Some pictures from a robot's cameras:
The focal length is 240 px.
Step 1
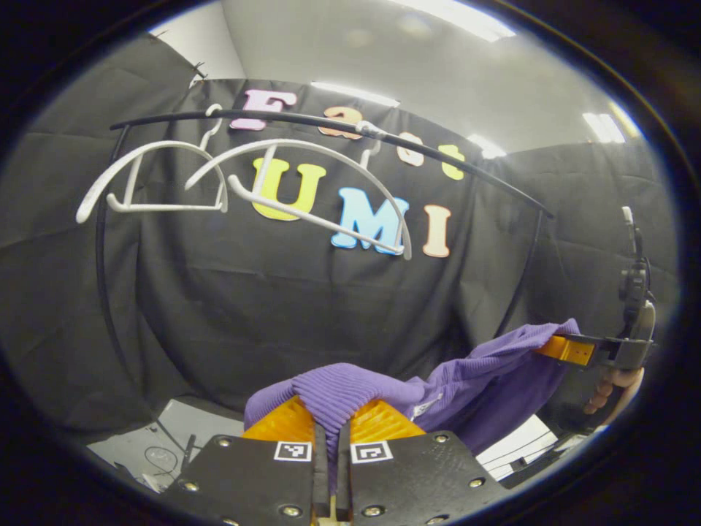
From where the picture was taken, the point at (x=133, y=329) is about 594 millimeters away.
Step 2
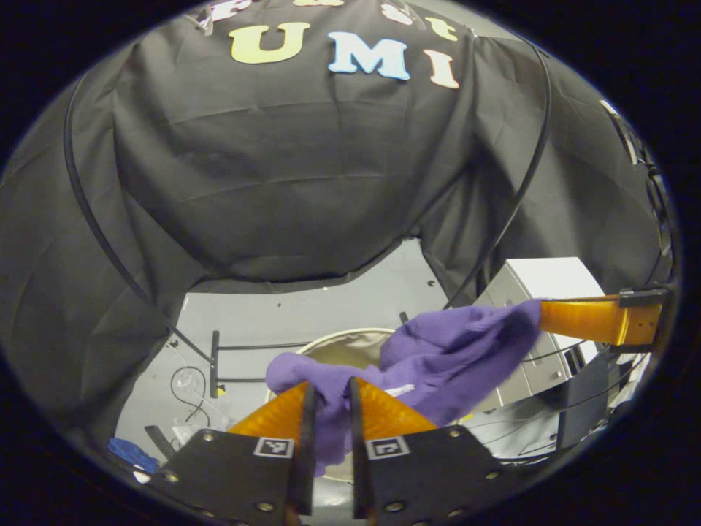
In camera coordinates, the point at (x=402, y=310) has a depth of 1010 millimeters.
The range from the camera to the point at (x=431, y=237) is 1313 millimeters.
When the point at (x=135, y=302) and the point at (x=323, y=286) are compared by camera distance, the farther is the point at (x=323, y=286).
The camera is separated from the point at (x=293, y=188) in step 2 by 814 millimeters.
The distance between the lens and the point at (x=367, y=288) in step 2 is 1082 millimeters.
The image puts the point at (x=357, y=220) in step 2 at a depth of 1012 millimeters.
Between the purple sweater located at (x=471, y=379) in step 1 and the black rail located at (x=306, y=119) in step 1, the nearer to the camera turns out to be the purple sweater.
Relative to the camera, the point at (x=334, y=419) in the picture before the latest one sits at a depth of 85 millimeters.
